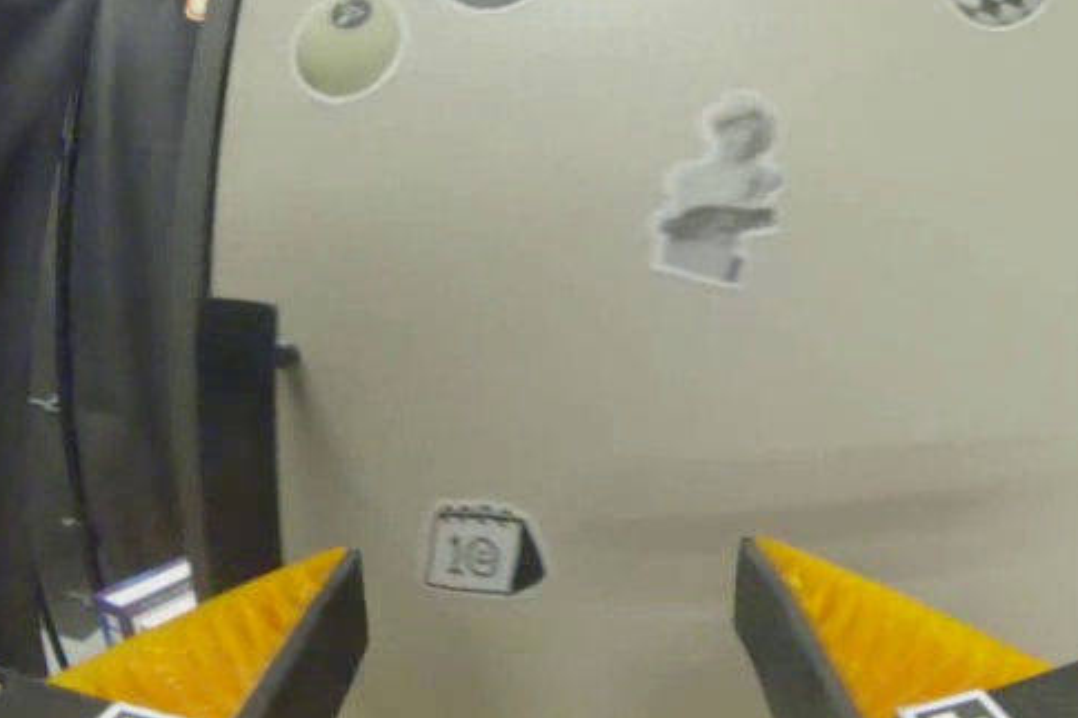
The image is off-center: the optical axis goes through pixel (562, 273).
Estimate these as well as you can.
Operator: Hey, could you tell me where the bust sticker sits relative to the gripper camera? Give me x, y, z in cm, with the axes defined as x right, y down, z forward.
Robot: 4.9, -2.9, 21.6
